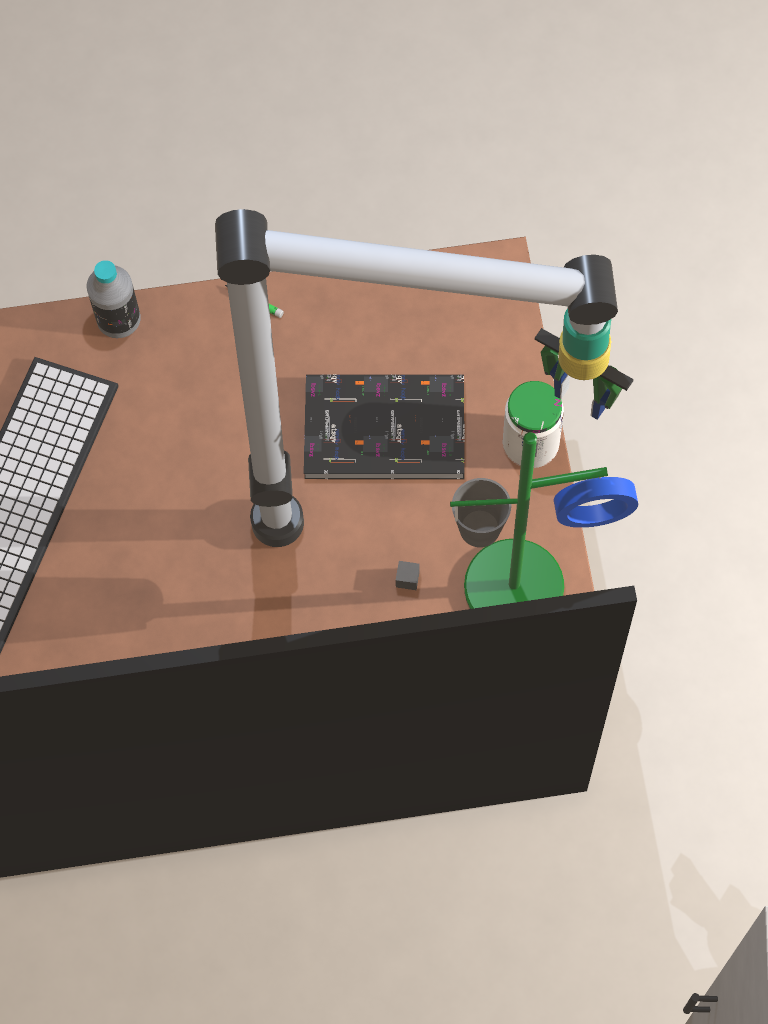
3D distance between the bottle at [113, 300] and the block at [407, 575] (meters) ... 0.57
sensor-to-cup at [481, 517] distance (meters) ... 2.86
the jar at [535, 417] distance from lens (meters) ... 2.99
spatial distance the cup at [481, 517] to the jar at [535, 417] (meters) ... 0.20
point [551, 261] vs the block at [407, 575] nearer camera ... block at [407, 575]
estimated depth of the bottle at [113, 300] (meters) ... 3.10
